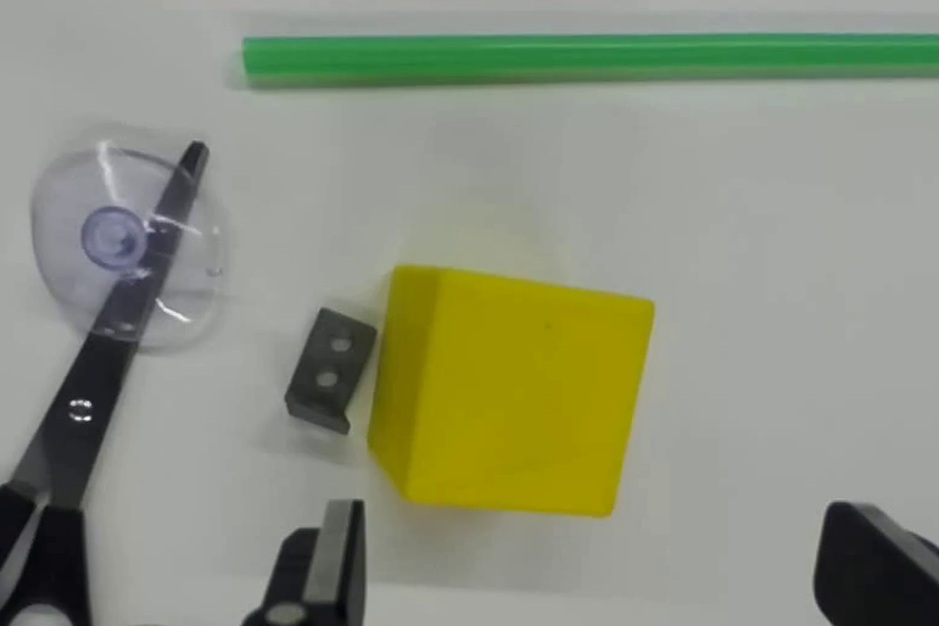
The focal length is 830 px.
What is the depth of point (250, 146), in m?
0.20
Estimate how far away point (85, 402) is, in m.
0.20
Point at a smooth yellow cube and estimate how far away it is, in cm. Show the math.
Position in the image: (514, 353)
Endpoints: (489, 506), (524, 280)
Apparent size = sqrt((524 - 489)**2 + (506 - 280)**2) = 229 px
Actual size ~ 4.8 cm
Distance = focal length * actual size / apparent size = 830 * 4.8 / 229 = 17.4 cm
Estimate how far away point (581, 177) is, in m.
0.22
